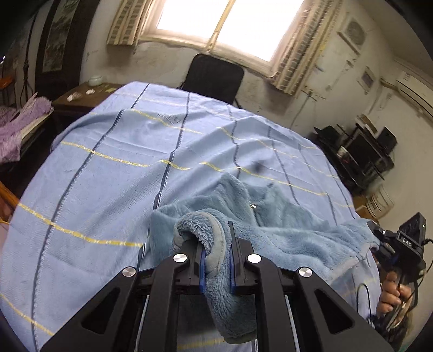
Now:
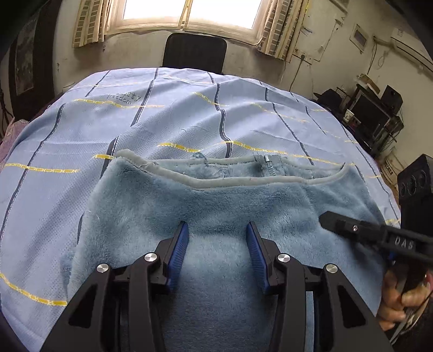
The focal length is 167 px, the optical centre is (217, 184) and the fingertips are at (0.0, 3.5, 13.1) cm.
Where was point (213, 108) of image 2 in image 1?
[230, 141]
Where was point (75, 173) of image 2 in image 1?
[142, 167]
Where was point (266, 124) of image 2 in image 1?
[264, 158]
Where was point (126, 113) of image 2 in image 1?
[171, 131]
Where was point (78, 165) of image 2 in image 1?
[143, 162]
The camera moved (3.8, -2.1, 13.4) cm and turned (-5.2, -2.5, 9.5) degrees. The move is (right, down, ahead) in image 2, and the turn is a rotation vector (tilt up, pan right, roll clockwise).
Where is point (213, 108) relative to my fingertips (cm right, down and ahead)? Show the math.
In image 1: (230, 141)
Lens distortion: too large to triangulate
Depth by eye ≈ 26.7 cm
Right of the camera ≈ -0.7 cm
Down from the camera ≈ -13.1 cm
Offset = (right, down, depth) - fingertips = (-0.7, -13.1, 26.7) - (0.0, 3.5, 13.1) = (-0.7, -16.6, 13.6) cm
Between the fingers? no
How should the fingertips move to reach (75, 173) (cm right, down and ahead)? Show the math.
In image 1: (142, 167)
Lens distortion: too large to triangulate
Depth by eye ≈ 13.8 cm
Right of the camera ≈ -16.1 cm
Down from the camera ≈ -1.3 cm
Offset = (right, down, depth) - fingertips = (-16.1, -1.3, 13.8) - (0.0, 3.5, 13.1) = (-16.1, -4.8, 0.7) cm
Between the fingers? no
